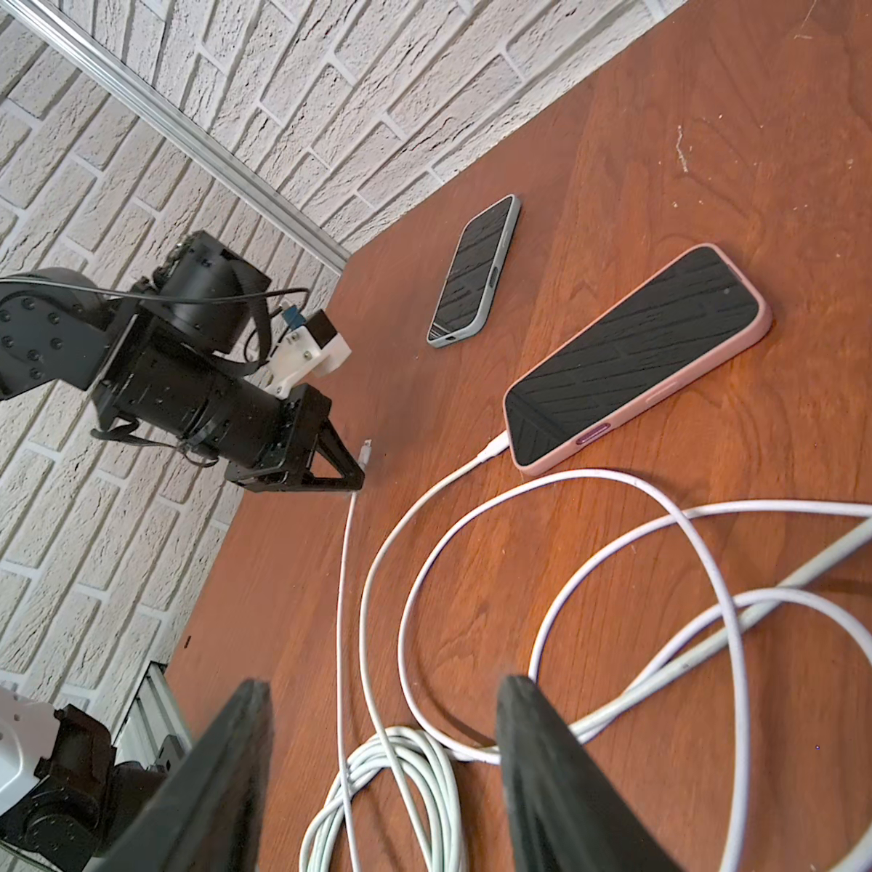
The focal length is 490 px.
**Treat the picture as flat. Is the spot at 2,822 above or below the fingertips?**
below

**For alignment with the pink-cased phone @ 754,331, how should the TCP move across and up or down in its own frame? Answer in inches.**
6.9 in right, 0.8 in up

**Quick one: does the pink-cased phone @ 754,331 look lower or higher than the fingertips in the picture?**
higher

